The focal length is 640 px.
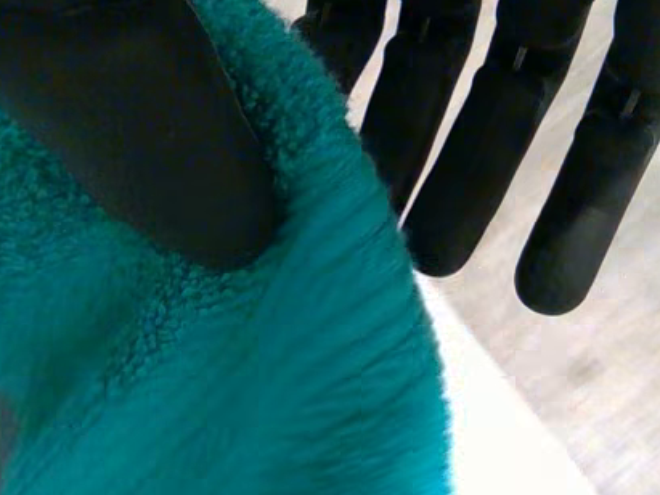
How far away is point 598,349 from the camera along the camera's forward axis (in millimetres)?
584

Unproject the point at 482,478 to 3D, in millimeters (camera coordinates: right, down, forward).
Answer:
(107, 162, 430)

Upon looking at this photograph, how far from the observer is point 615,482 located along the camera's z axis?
56.0cm

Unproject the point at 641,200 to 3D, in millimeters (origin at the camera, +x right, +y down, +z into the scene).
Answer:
(290, -44, 581)

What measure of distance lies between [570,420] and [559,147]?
268 millimetres

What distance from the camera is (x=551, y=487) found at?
0.516 meters

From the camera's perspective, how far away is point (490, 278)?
2.133ft

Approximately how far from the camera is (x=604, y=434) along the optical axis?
571 millimetres

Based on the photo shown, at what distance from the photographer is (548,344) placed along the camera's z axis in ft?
2.001

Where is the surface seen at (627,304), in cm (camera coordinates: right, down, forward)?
(27.7, 5.3, 57.6)

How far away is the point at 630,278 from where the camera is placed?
0.577 m

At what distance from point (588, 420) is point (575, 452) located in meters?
0.034

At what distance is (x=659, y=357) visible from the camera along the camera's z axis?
0.555 meters

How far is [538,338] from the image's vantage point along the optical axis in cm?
61.6
